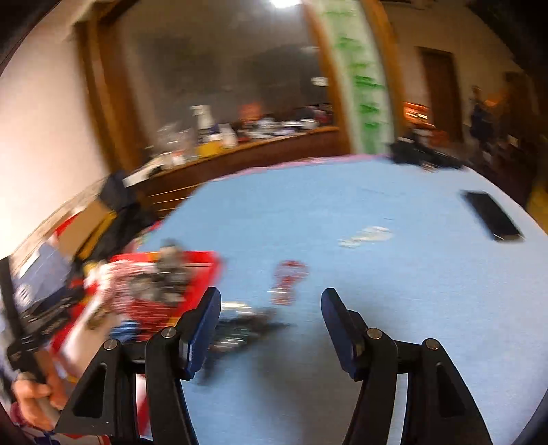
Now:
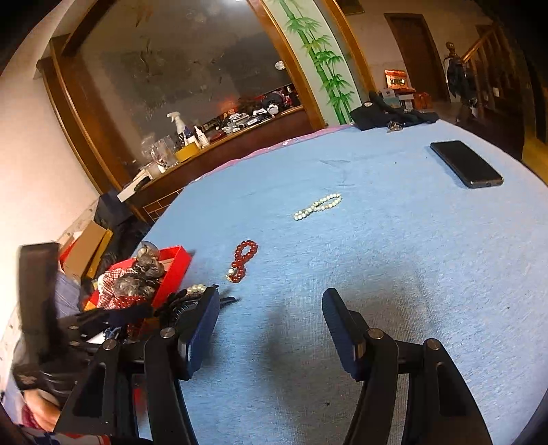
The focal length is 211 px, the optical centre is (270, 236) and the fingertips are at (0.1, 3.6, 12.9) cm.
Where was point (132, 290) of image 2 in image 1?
[152, 294]
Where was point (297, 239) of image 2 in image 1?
[345, 268]
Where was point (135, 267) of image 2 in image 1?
[155, 267]
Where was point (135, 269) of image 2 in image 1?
[155, 270]
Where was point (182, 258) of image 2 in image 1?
[214, 266]
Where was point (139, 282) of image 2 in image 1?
[161, 286]
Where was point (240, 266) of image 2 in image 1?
[287, 287]
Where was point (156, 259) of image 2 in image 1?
[181, 261]
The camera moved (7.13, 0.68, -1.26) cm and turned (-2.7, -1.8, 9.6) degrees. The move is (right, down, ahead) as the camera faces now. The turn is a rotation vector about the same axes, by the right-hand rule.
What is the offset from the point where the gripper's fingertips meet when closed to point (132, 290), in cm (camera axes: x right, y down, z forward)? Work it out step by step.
Match in image 1: (152, 294)
Lens distortion: too large to triangulate
Estimated depth ≈ 24.8 cm
Right of the camera ≈ -19.8 cm
Down from the camera ≈ 7.8 cm
Offset = (right, down, depth) - fingertips = (-19.8, 7.8, 24.8) - (0.1, 3.6, 12.9) = (-19.9, 4.2, 11.9) cm
Would closing now pinch that exact spot? no
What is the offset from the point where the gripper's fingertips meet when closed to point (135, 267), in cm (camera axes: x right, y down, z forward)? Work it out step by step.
Match in image 1: (155, 267)
Lens distortion: too large to triangulate
Estimated depth ≈ 28.5 cm
Right of the camera ≈ -21.6 cm
Down from the camera ≈ 5.0 cm
Offset = (right, down, depth) - fingertips = (-21.6, 5.0, 28.5) - (0.1, 3.6, 12.9) = (-21.7, 1.4, 15.6) cm
Would closing now pinch that exact spot? no
